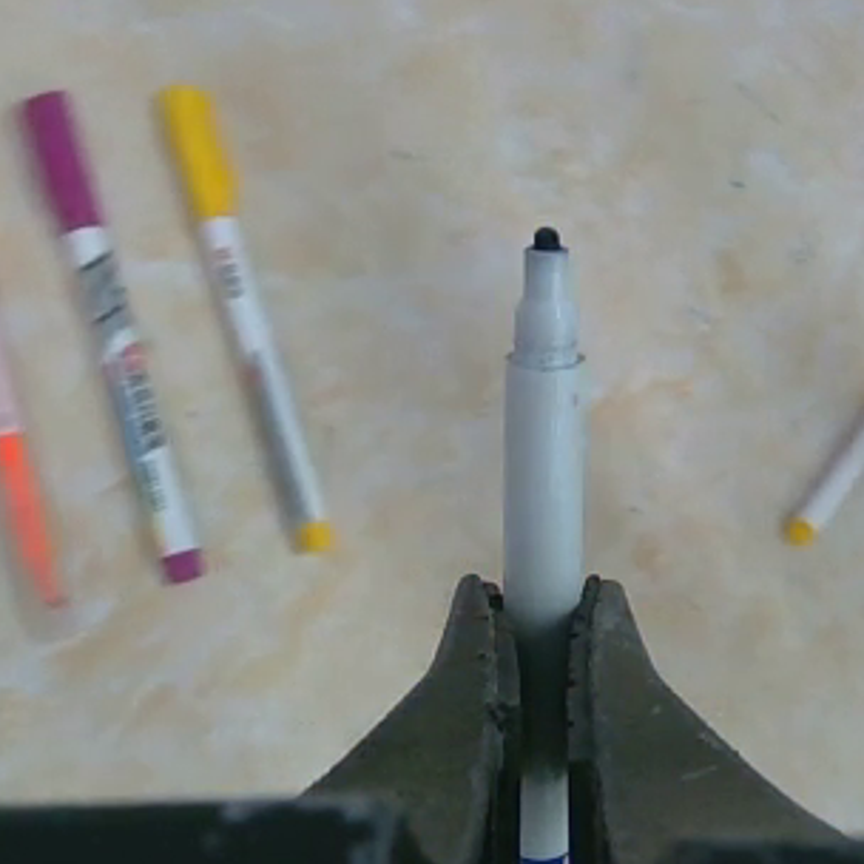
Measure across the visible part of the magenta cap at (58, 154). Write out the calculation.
Actual size: about 3.8 cm
Endpoints: (41, 94), (79, 225)
Size in the image = sqrt((79 - 41)^2 + (225 - 94)^2) = 136 px
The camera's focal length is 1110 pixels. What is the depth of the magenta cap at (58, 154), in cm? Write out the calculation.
Distance = focal length * actual size / size in the image = 1110 * 3.8 / 136 = 31.0 cm
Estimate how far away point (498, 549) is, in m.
0.344
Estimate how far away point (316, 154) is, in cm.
34.5
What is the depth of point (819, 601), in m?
0.395
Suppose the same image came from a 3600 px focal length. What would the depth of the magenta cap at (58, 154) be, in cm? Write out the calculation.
Distance = focal length * actual size / size in the image = 3600 * 3.8 / 136 = 100.6 cm
